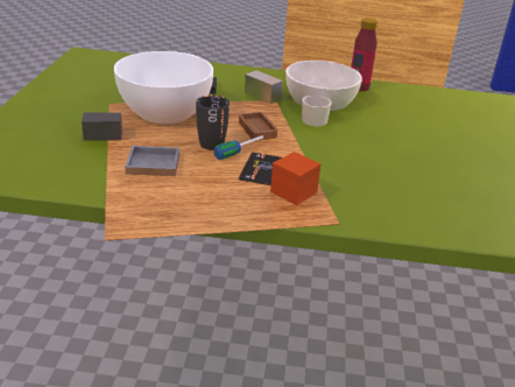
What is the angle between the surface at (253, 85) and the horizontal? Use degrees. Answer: 89 degrees
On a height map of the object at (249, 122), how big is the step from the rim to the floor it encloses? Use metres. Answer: 0.01 meters
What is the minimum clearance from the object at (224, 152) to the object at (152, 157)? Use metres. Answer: 0.05 meters
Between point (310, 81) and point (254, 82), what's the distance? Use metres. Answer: 0.13 meters
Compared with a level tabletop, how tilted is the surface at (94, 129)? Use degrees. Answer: 90 degrees
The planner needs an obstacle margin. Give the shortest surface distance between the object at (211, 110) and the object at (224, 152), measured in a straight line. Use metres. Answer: 0.01 meters
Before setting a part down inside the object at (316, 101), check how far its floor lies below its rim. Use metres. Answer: 0.03 meters
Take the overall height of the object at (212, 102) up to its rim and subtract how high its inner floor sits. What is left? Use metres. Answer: 0.07 meters
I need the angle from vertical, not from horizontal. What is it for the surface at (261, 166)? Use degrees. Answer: 90 degrees
